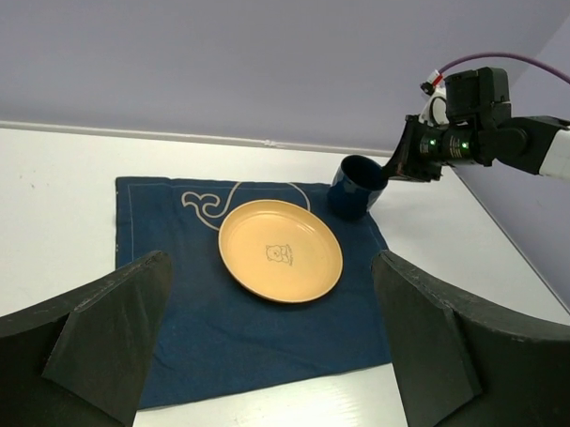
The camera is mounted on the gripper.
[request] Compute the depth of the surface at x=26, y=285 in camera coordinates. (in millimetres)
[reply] 440 mm
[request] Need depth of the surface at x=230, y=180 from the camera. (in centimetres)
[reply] 67.5 cm
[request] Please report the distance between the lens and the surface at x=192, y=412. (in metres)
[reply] 0.400 m
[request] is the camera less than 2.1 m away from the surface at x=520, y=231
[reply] yes
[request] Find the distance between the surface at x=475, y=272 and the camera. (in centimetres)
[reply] 69.6 cm
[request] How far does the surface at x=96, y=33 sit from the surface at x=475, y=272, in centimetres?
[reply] 77.9 cm
